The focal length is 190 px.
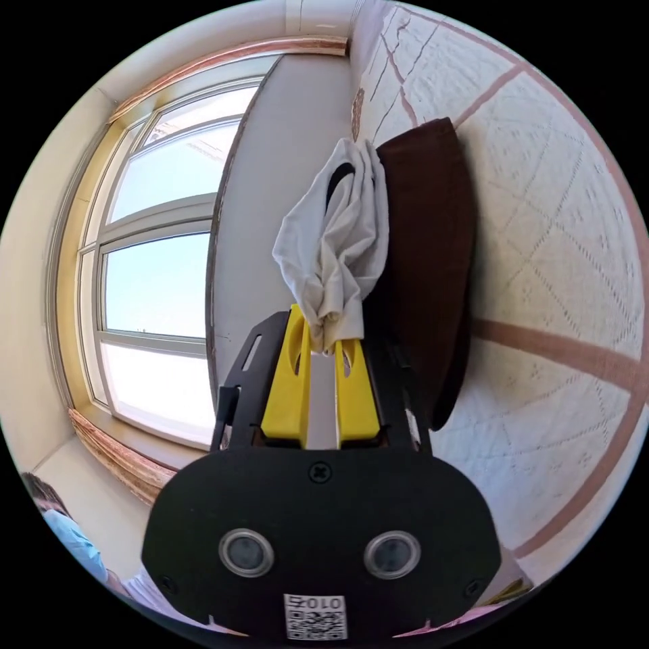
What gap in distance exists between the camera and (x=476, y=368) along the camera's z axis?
0.117m

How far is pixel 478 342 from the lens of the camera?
11.5cm

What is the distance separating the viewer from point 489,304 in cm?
10.2

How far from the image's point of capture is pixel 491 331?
0.101m
